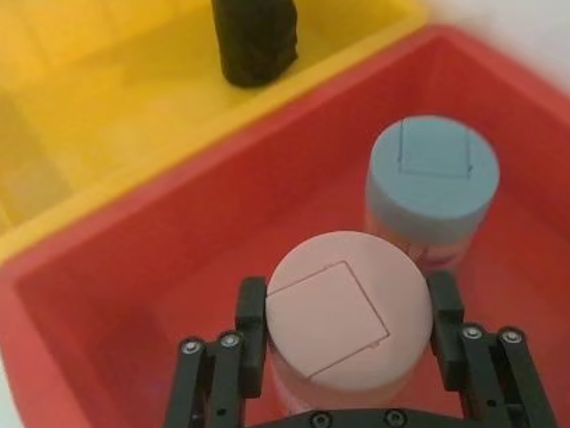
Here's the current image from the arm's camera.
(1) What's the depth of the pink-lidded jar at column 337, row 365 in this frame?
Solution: About 0.156 m.
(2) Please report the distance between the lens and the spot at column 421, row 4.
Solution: Roughly 0.283 m from the viewpoint.
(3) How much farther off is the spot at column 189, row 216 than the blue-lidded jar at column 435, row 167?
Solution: Estimated 0.035 m.
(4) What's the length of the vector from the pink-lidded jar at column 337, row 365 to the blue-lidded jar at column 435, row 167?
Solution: About 0.089 m, straight-line.
